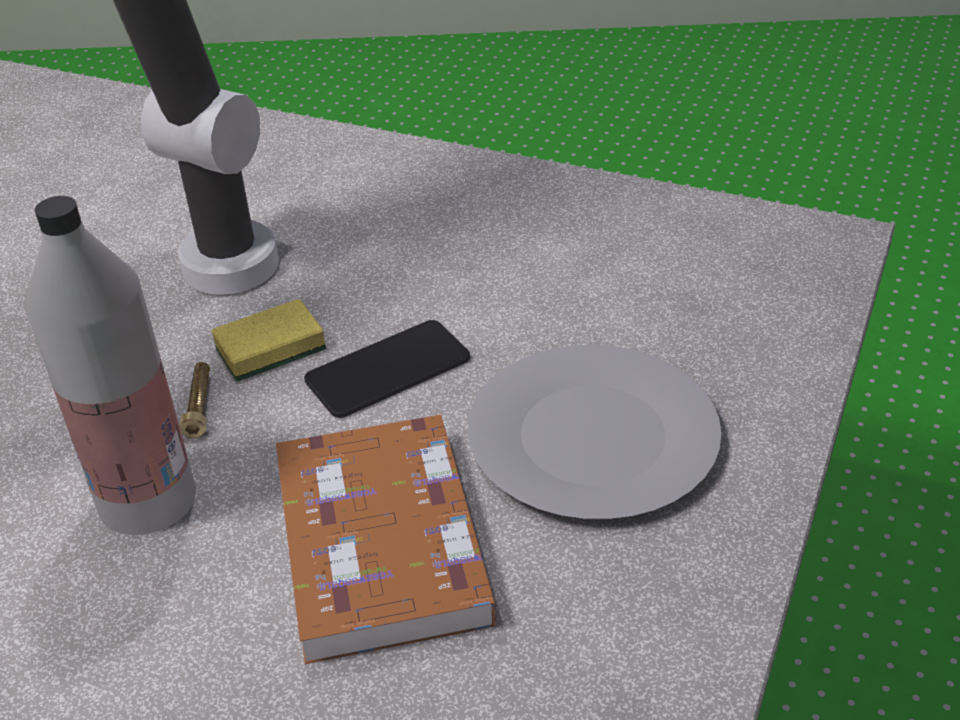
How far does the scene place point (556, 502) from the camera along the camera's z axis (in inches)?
40.91

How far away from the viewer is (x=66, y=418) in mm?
974

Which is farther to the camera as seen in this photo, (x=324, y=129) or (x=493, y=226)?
(x=324, y=129)

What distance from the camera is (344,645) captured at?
0.934 m

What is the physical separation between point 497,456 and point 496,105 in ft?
6.769

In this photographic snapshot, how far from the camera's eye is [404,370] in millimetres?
1189

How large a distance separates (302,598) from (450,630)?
0.394ft

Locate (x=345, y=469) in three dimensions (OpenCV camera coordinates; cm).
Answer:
(-11.9, 9.7, 105.5)

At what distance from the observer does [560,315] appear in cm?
126.0

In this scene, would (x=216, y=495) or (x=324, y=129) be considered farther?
(x=324, y=129)

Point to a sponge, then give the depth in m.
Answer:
(268, 339), 1.205 m

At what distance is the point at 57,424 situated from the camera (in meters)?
1.159

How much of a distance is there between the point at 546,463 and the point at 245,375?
0.324 m

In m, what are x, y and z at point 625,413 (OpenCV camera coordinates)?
(0.138, 0.051, 1.135)

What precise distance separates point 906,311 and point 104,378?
5.871ft

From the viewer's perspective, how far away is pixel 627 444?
1.103 meters

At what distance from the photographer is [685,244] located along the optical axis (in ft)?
4.431

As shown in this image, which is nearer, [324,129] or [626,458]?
[626,458]

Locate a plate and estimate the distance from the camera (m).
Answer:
(594,431), 1.118 m
